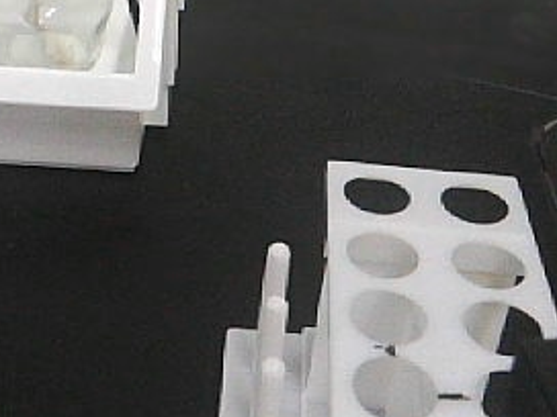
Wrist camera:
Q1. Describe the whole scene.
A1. A white plastic rack with two columns of round holes stands at the lower right on a black surface, with a row of white upright pegs to its left. At the upper left is part of another white holder with something clear and glassy inside it. Dark objects intrude at the right edge.

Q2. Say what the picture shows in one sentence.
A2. The picture shows a white rack with round holes beside a row of white pegs on a black surface, with part of a white holder containing a clear object in the upper left corner.

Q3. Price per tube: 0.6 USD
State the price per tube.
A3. The price per tube is 0.6 USD.

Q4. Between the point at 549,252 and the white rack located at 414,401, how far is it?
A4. 22.6 centimetres

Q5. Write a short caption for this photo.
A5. White plastic racks on a black surface

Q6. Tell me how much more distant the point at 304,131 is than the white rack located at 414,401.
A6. 26.9 centimetres

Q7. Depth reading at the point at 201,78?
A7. 59.0 centimetres

